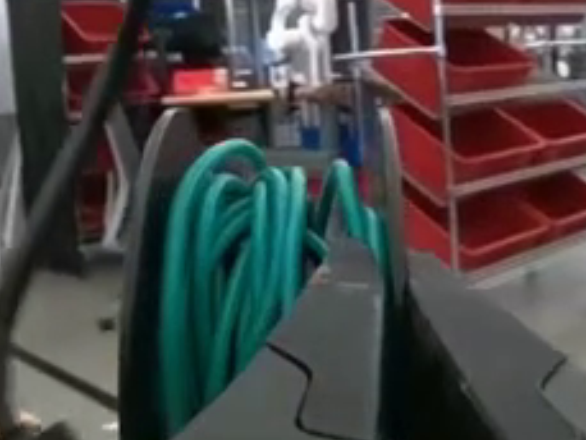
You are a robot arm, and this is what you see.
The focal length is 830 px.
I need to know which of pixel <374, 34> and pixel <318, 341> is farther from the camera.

Pixel <374, 34>.

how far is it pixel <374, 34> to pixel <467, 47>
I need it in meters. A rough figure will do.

About 0.4 m.

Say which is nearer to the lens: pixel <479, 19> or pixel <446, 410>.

Pixel <446, 410>.

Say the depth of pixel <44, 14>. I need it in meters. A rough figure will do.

About 4.4 m.

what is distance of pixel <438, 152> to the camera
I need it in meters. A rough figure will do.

About 3.0 m.

